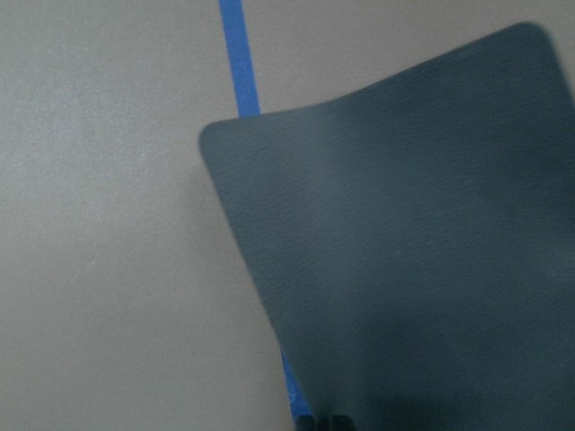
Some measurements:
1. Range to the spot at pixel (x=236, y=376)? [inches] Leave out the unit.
7.7
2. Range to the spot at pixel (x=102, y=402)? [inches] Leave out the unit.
7.9
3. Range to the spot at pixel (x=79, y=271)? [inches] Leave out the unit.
7.7
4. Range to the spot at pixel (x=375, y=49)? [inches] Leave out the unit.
6.8
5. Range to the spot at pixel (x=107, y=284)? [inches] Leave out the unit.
7.7
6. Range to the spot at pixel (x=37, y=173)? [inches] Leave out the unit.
7.6
